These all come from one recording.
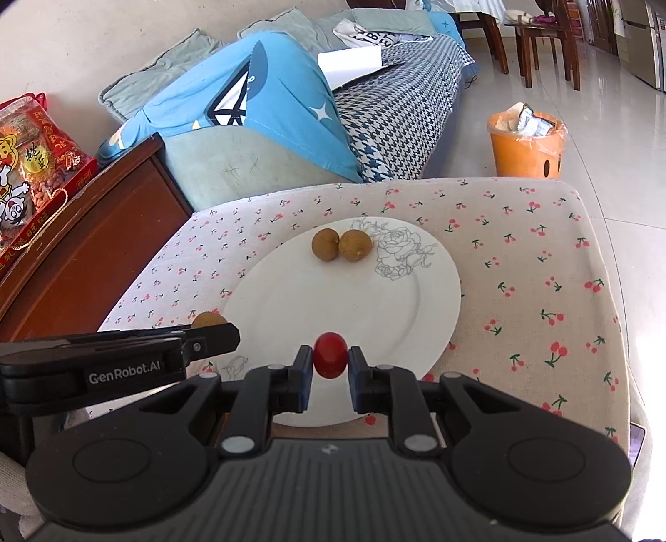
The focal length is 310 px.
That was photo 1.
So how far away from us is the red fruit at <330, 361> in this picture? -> 135 millimetres
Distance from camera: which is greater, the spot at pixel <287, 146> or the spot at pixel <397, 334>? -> the spot at pixel <287, 146>
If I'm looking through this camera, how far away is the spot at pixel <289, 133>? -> 343 millimetres
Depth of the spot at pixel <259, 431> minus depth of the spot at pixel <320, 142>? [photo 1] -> -288 millimetres
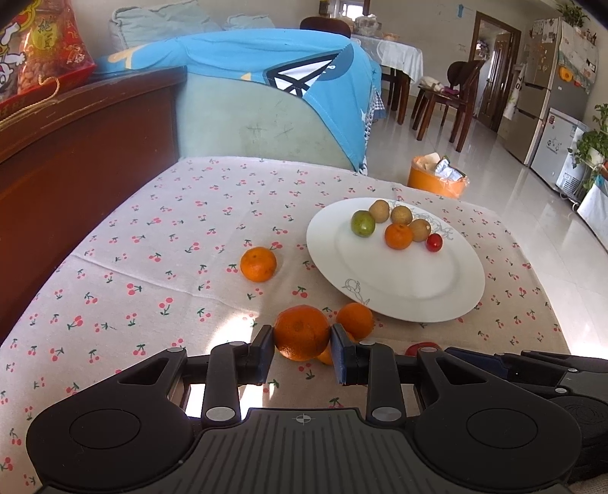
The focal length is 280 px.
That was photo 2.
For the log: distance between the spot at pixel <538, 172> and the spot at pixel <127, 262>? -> 3212 millimetres
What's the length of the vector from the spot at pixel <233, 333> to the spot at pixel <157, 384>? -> 147 millimetres
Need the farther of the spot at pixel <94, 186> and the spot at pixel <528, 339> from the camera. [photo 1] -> the spot at pixel <94, 186>
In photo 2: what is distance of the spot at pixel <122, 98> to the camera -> 258 millimetres
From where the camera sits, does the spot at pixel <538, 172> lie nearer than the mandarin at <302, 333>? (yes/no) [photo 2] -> no
